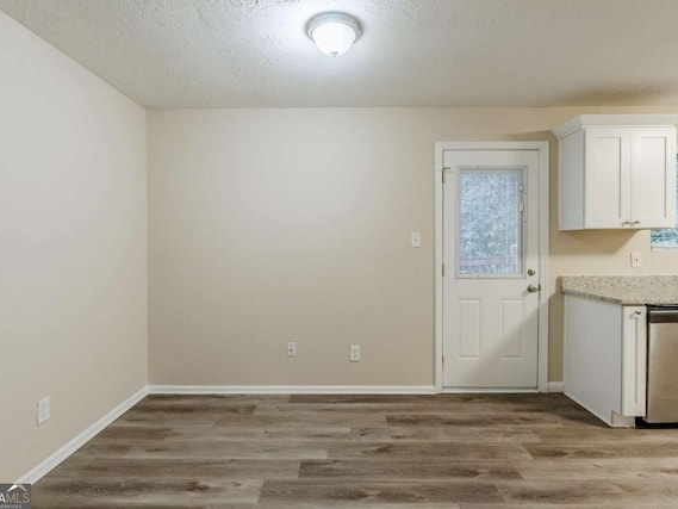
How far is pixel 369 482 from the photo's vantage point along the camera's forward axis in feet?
6.67

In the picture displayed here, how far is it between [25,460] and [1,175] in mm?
1460

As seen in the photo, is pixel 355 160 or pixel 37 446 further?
pixel 355 160

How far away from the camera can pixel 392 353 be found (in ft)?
10.8

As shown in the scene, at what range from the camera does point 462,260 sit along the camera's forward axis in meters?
3.29

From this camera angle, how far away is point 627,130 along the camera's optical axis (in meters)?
2.90

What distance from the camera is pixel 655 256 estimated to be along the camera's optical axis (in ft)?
10.6

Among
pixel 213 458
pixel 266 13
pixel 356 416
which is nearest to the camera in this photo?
pixel 266 13

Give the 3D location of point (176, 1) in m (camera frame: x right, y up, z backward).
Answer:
(-0.77, 1.19, -1.82)

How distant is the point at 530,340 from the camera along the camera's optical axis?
3.28 m

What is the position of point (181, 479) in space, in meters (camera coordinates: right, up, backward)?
(-0.84, -1.20, -2.06)

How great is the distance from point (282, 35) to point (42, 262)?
5.97ft

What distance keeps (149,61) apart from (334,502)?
2.72 meters

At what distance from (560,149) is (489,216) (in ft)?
2.59

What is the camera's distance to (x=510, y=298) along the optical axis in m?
3.28

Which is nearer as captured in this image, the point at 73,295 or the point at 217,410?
the point at 73,295

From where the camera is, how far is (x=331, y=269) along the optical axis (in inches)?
129

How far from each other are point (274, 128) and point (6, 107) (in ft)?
5.82

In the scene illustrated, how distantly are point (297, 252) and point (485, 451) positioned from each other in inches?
77.4

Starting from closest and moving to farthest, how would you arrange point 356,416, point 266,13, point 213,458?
point 266,13 < point 213,458 < point 356,416

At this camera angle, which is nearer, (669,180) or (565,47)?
(565,47)

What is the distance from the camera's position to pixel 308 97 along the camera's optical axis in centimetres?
299

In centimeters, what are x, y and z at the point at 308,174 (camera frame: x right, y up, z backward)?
(-26, 67, -325)
